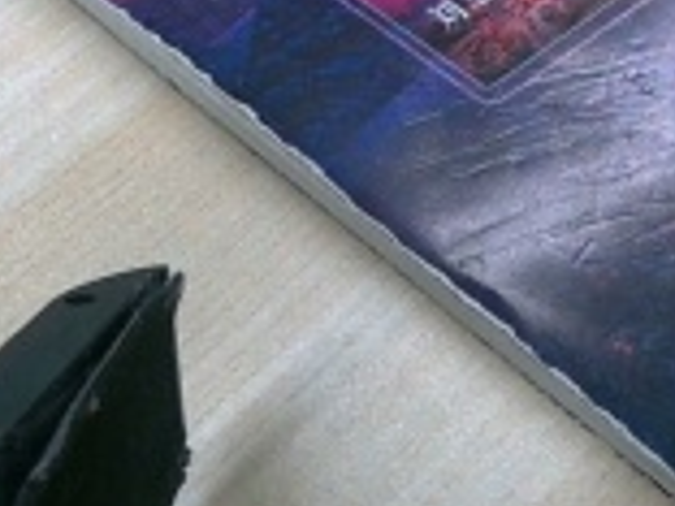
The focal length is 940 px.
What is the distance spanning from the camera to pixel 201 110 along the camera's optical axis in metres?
0.139

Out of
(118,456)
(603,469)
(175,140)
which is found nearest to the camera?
(118,456)

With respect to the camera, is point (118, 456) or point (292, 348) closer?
point (118, 456)

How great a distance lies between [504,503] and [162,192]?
0.063 metres

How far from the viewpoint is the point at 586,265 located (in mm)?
109

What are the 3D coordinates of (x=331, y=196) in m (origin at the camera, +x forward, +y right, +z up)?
(0.122, 0.000, 0.007)

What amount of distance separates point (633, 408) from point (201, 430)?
5.2 cm

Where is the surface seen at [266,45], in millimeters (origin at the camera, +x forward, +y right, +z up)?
(132, -9, 29)

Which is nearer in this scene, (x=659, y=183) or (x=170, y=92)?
(x=659, y=183)

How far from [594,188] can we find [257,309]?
4.6 cm

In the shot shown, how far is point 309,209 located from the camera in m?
0.129

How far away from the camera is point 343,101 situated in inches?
4.95

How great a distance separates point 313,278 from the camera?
12.4 cm

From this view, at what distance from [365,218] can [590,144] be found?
3.0cm

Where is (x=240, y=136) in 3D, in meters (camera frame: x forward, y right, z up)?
(0.132, -0.013, 0.016)

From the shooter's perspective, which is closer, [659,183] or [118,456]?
[118,456]

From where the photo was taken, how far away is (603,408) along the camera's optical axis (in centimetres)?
10.2

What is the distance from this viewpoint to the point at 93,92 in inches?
5.65

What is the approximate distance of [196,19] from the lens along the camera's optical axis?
0.135 metres

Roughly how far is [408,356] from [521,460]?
0.75 inches

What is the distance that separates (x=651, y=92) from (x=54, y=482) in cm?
8.6

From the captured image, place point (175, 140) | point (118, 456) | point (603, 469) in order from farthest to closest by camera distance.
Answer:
point (175, 140) → point (603, 469) → point (118, 456)

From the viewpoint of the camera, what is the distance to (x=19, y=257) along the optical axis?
5.24 inches
